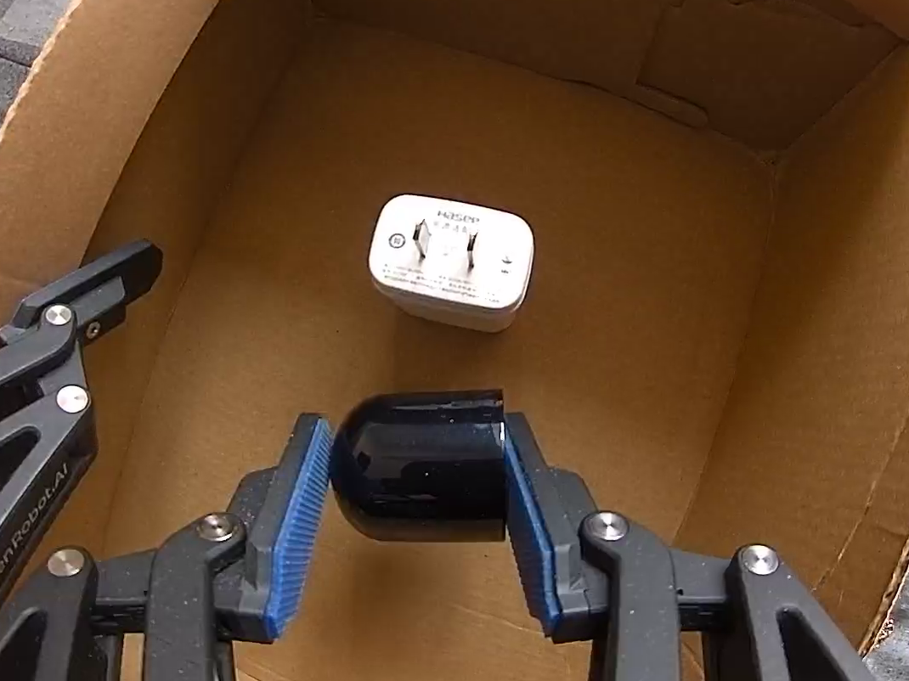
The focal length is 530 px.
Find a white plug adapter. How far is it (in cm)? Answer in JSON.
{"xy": [448, 261], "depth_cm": 13.4}
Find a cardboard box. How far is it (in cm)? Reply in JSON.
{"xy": [590, 30], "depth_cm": 16.0}
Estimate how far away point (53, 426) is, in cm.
8.7
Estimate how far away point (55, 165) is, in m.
0.109
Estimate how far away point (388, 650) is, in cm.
16.5
